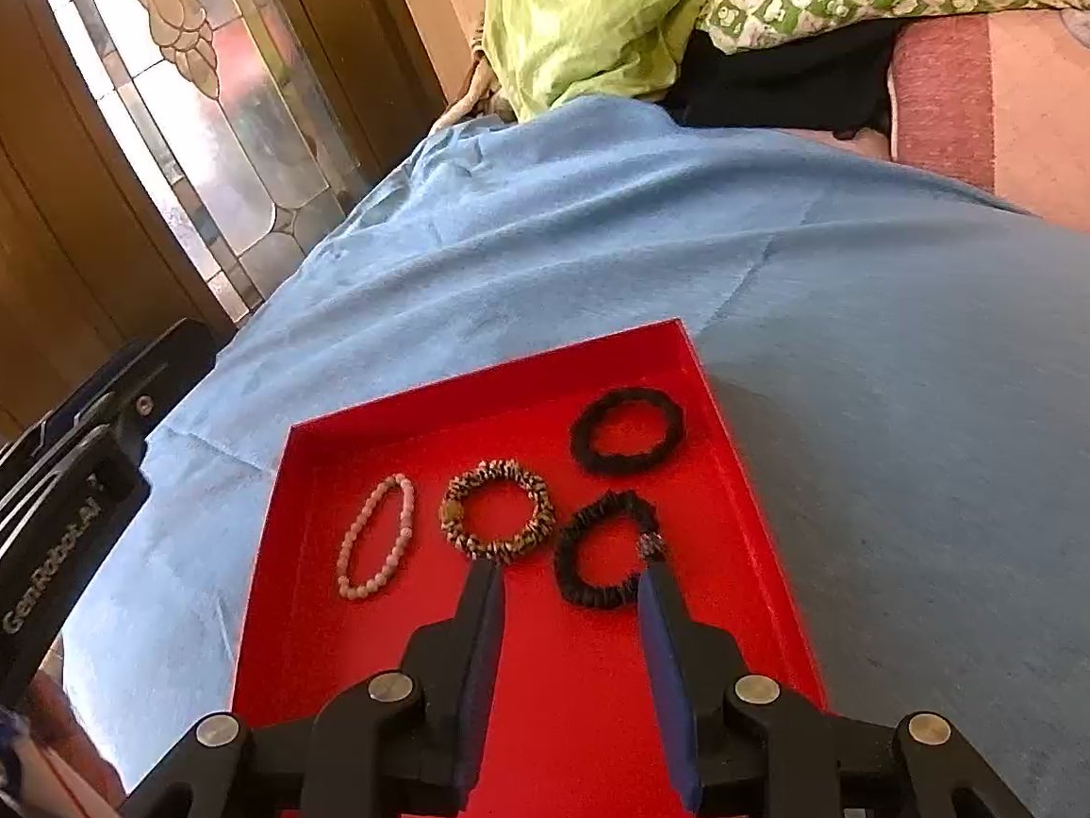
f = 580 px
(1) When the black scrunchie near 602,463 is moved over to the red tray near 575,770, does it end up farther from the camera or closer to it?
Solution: closer
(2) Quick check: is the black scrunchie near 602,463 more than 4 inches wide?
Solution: no
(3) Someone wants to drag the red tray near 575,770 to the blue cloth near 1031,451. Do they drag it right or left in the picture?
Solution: right
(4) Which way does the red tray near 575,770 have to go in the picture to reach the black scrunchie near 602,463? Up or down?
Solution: up
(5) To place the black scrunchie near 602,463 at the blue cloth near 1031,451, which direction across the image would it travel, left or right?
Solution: right
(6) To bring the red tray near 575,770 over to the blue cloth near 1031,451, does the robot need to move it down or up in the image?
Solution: up
